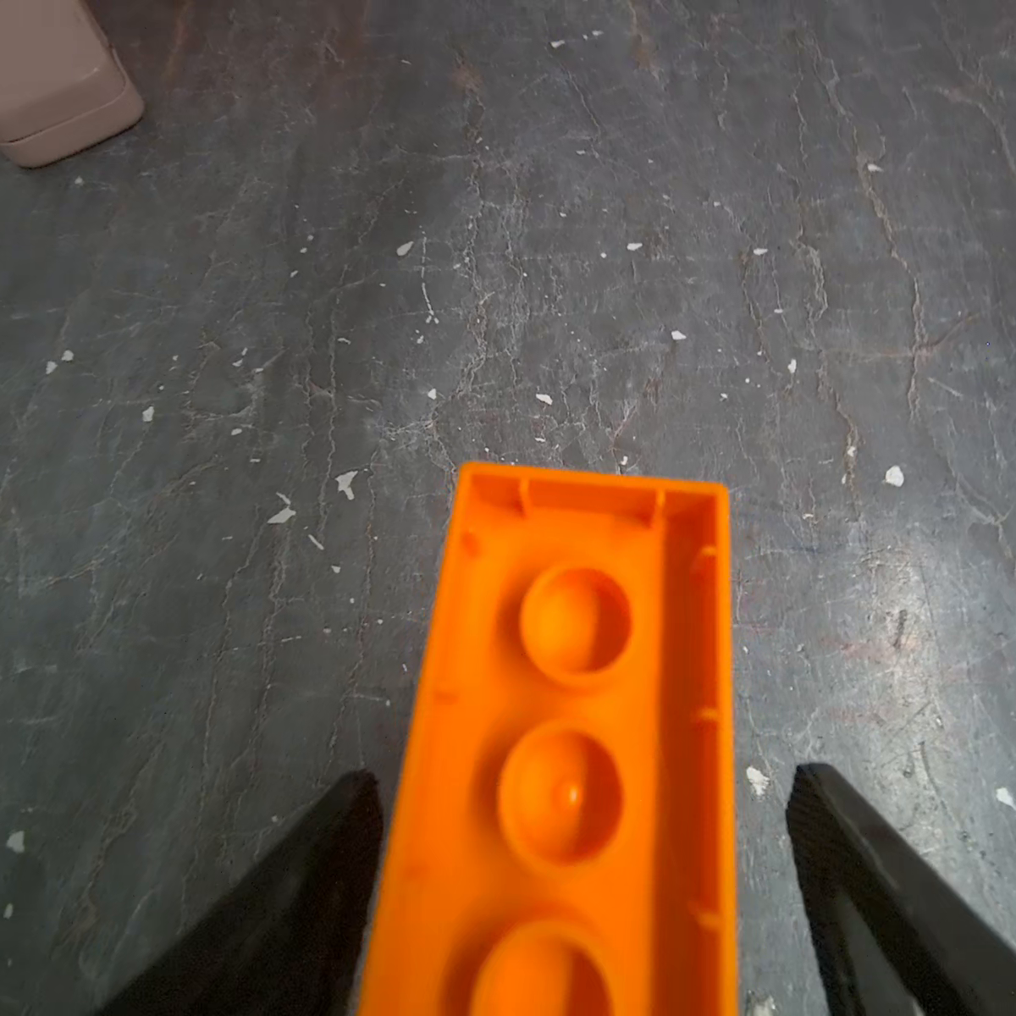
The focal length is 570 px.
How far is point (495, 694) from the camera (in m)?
0.064
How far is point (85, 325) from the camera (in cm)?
24.6
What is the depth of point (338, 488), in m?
0.212
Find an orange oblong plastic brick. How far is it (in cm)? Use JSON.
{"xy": [556, 891], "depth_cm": 5.8}
